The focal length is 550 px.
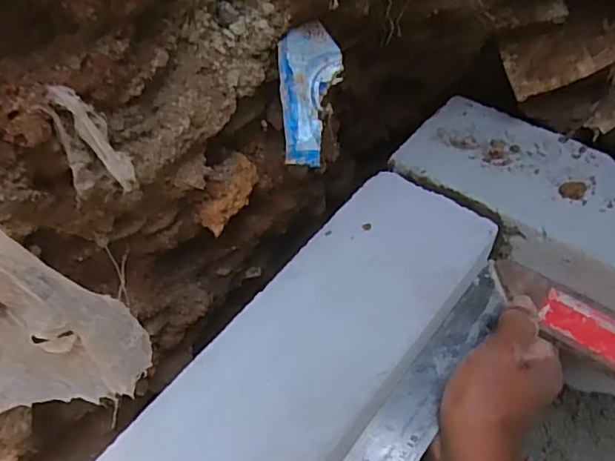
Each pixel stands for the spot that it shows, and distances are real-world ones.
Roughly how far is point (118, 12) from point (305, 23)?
0.116 meters

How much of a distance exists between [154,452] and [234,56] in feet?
0.714

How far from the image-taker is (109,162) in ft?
0.728

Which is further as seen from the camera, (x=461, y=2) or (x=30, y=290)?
(x=461, y=2)

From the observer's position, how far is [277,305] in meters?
0.351

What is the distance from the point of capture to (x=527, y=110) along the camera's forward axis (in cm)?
43.7

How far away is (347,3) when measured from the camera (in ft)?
1.023

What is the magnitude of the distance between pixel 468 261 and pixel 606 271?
8.8 centimetres

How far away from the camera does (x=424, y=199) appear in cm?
39.5

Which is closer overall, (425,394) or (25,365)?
(25,365)

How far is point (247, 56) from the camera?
29.6 centimetres

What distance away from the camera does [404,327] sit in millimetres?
334

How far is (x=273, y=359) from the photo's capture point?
0.330 meters

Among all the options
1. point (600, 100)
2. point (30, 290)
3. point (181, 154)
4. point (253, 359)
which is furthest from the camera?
point (600, 100)

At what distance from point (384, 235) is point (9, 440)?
0.866 feet

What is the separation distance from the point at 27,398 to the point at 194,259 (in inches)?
6.08

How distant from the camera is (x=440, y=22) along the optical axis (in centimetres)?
35.0

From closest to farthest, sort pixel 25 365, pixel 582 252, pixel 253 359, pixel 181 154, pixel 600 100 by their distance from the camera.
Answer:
pixel 25 365 < pixel 181 154 < pixel 253 359 < pixel 582 252 < pixel 600 100

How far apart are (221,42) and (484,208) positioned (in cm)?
21.3

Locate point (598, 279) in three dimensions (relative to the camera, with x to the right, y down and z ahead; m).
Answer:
(0.193, 0.032, 0.366)

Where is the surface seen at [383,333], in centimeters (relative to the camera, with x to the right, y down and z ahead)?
(4.6, 6.2, 33.3)

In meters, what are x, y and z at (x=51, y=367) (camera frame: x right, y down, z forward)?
(-0.123, 0.066, 0.265)

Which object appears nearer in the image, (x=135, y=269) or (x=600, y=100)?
(x=135, y=269)
